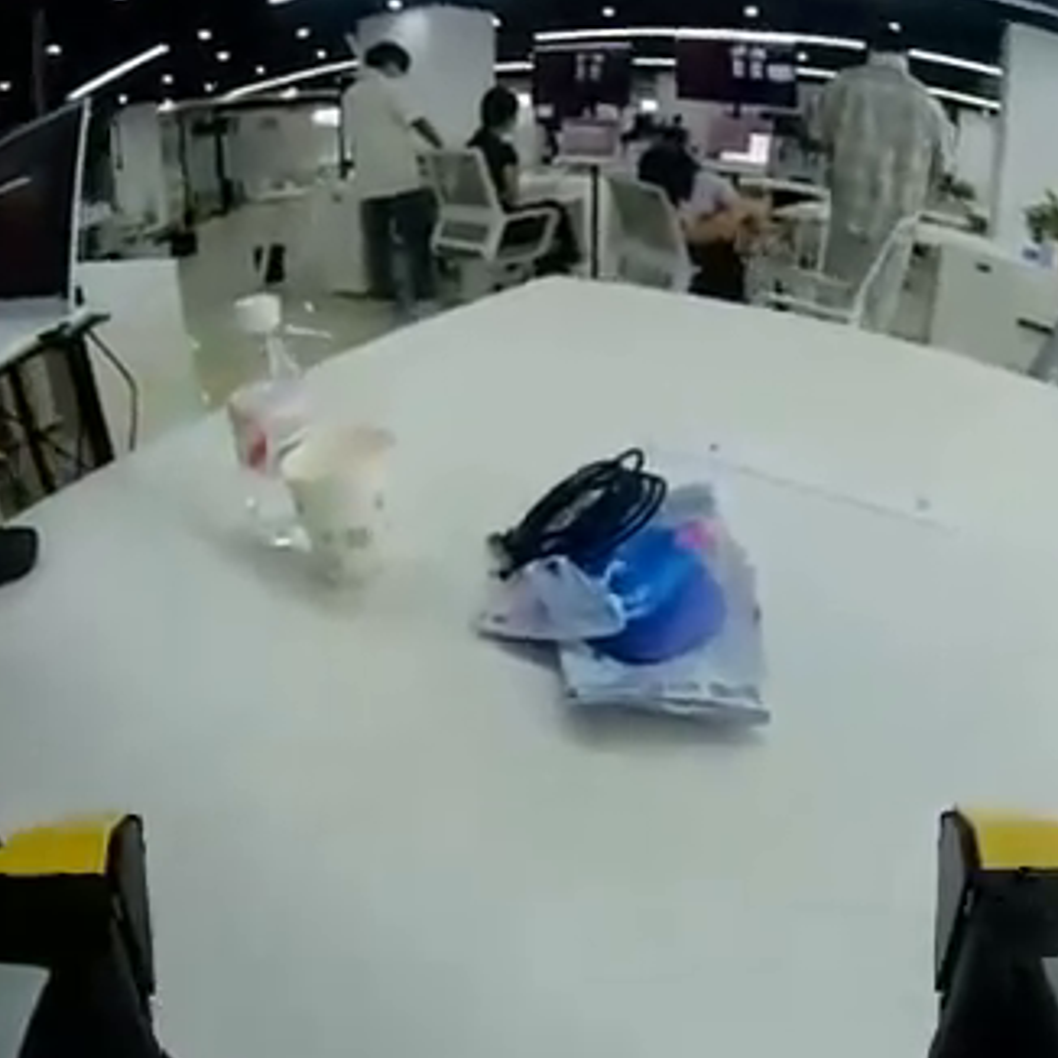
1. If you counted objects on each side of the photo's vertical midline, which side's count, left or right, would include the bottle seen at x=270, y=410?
left
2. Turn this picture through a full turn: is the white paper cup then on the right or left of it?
left
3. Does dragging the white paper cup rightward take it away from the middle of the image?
no
